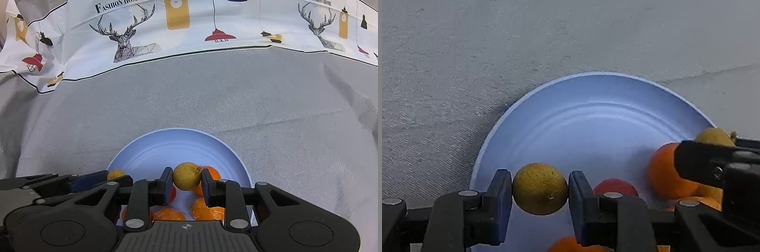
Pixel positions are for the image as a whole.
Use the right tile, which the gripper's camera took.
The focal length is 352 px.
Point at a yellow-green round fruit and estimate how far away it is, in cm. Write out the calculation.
Position in the image: (540, 189)
Endpoints: (540, 162), (540, 215)
Apparent size = 215 − 162 = 53 px
Physical size ≈ 2.3 cm
Depth = focal length × physical size ÷ apparent size = 352 × 2.3 ÷ 53 = 15.3 cm
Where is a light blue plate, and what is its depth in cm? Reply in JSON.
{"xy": [589, 118], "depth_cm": 24.2}
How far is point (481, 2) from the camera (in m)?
0.287
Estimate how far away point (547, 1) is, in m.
0.306
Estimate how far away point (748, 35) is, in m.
0.357
